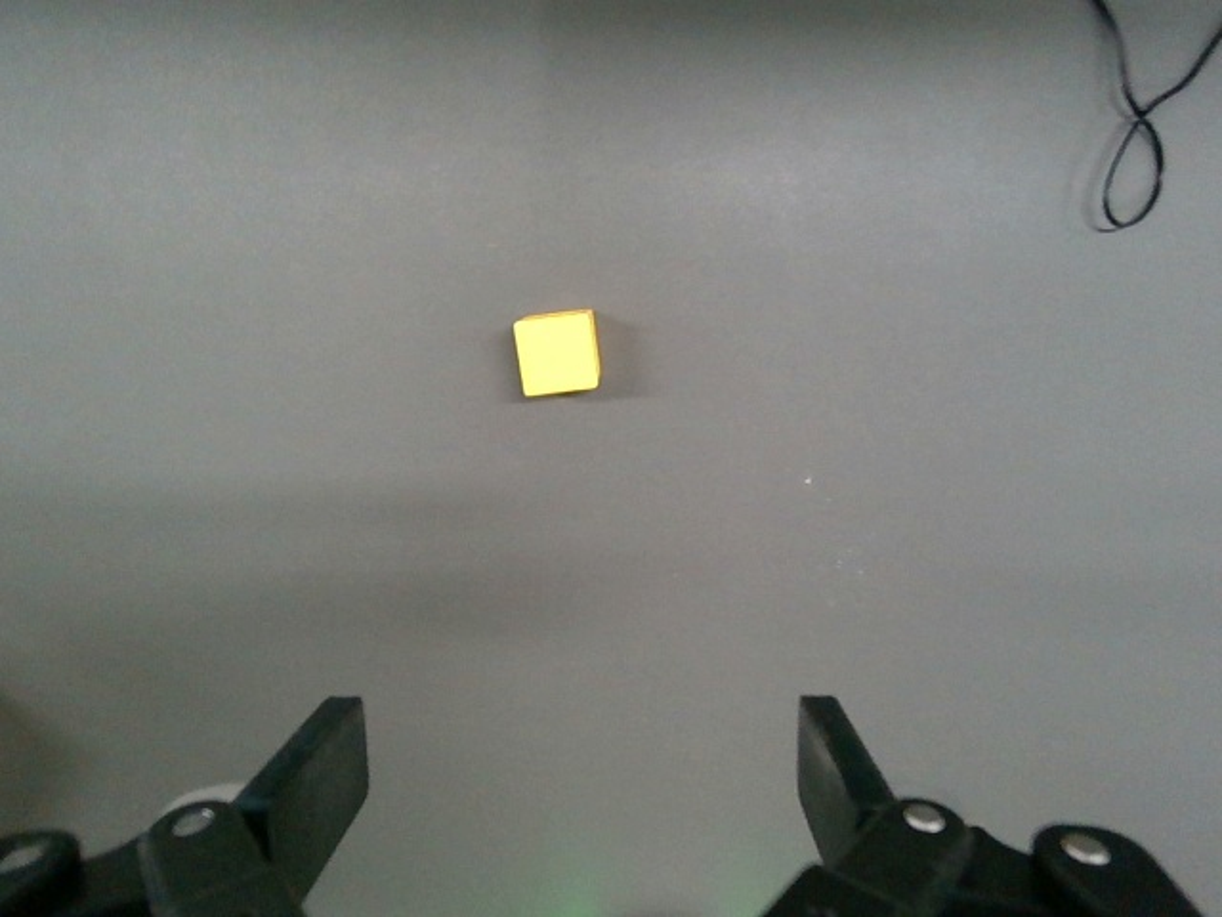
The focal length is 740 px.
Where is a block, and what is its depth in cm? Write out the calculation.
Pixel: (558, 342)
Endpoints: (552, 314), (562, 392)
Apparent size = √((562 − 552)² + (392 − 314)²) = 79 px
Physical size ≈ 5.2 cm
Distance from the camera = focal length × physical size / apparent size = 740 × 5.2 / 79 = 48.7 cm
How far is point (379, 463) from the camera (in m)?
0.560
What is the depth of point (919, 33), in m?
0.488
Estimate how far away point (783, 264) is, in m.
0.524
